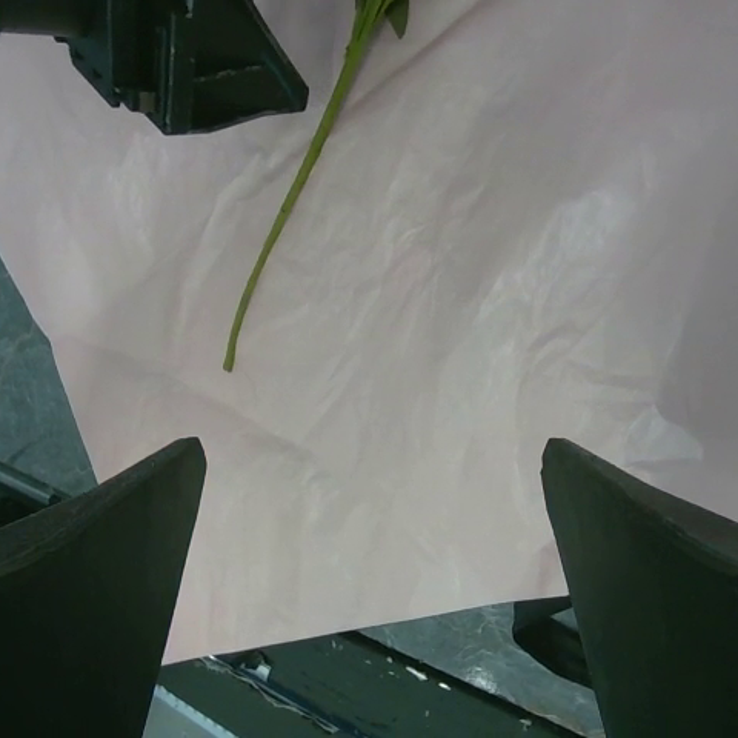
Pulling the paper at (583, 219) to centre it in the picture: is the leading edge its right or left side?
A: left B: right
A
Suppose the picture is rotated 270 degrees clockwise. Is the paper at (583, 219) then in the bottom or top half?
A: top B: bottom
A
